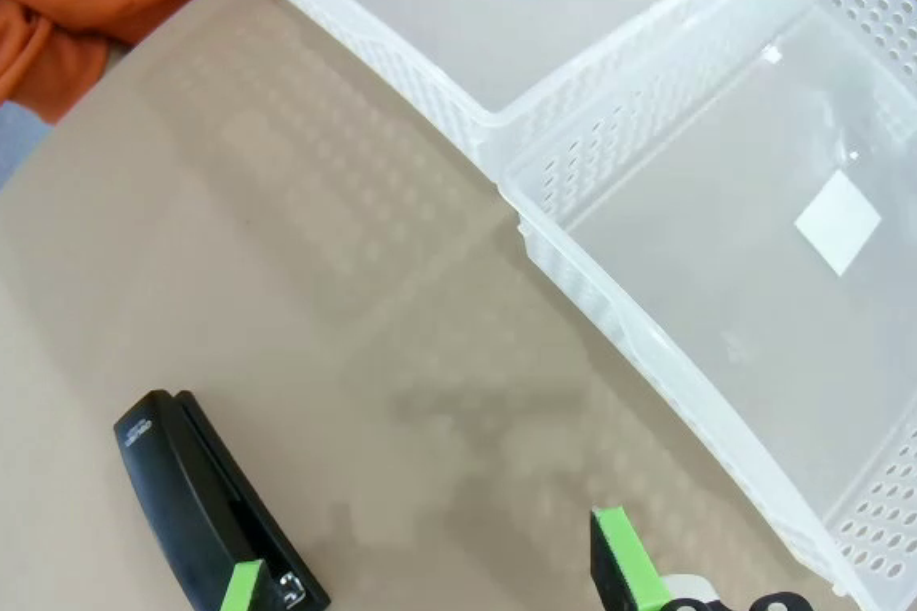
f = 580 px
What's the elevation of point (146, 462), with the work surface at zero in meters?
0.042 m

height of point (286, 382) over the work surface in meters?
0.000 m

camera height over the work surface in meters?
0.247 m

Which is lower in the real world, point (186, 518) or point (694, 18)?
point (186, 518)

